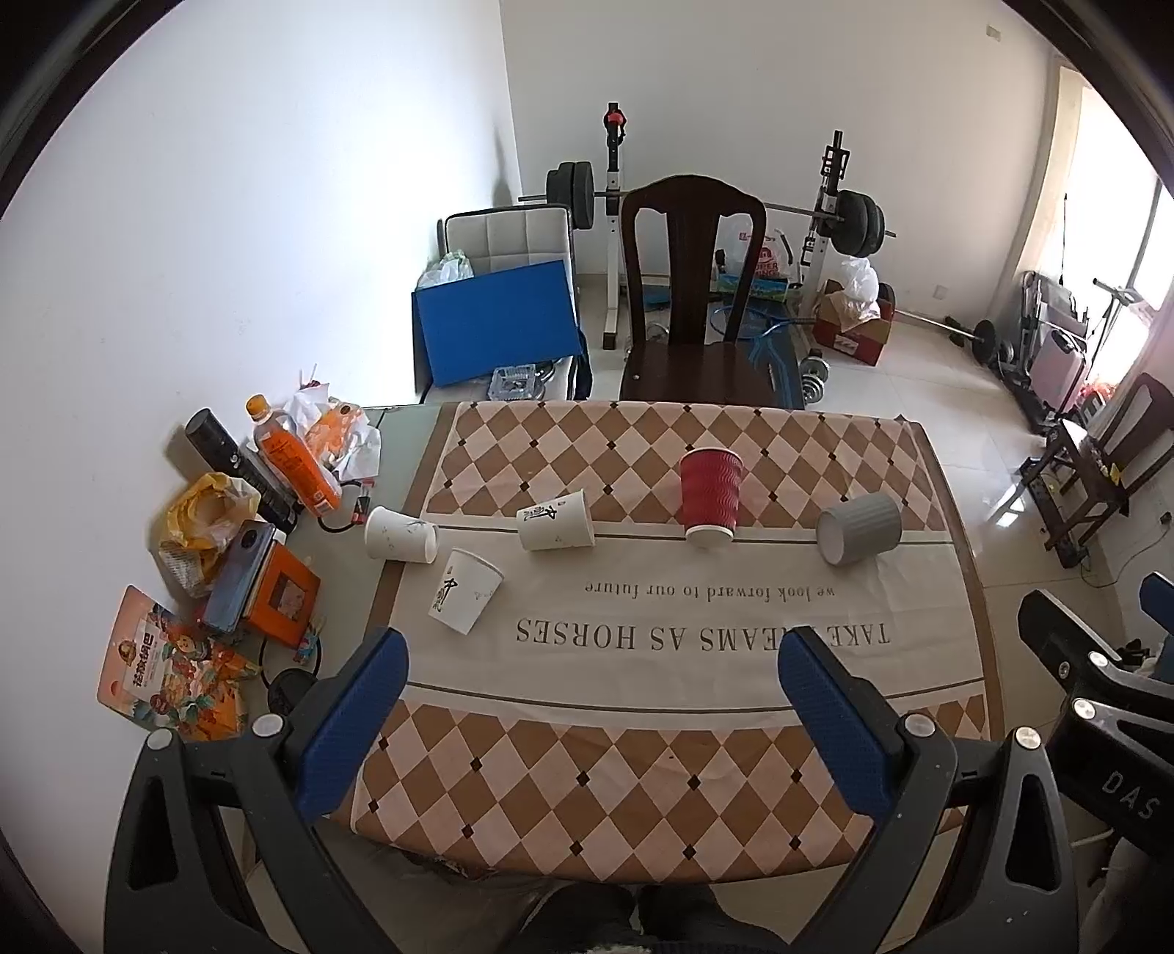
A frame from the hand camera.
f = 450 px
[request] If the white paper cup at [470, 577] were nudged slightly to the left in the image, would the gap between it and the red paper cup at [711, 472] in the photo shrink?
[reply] no
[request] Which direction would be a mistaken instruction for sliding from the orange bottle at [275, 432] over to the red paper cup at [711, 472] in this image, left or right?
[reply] left
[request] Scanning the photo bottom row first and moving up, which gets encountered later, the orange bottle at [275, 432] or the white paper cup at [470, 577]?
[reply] the orange bottle
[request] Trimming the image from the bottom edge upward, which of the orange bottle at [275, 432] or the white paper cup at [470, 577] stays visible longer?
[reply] the orange bottle
